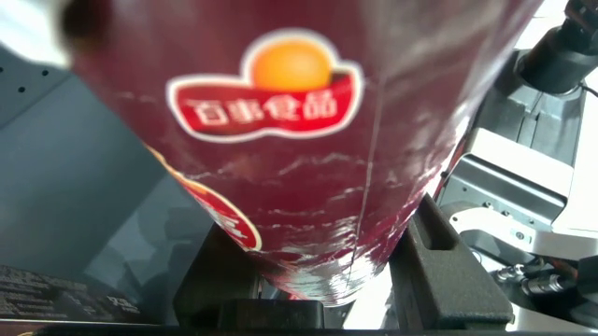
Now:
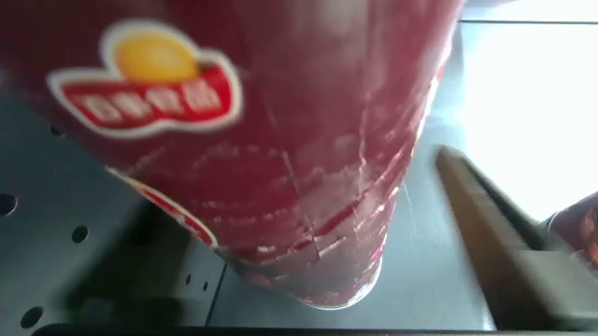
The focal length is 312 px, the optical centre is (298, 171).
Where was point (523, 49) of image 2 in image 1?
out of view
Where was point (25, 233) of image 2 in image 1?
out of view
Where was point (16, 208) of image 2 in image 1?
out of view
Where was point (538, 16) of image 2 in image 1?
out of view
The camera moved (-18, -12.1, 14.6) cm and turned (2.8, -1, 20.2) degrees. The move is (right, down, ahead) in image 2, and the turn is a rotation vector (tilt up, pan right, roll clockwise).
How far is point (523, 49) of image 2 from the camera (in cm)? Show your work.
Same point in image 1: out of view, so can't triangulate
Depth by eye: about 27.2 cm
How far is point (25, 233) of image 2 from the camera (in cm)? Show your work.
Same point in image 1: out of view, so can't triangulate
Depth by eye: about 8.7 cm
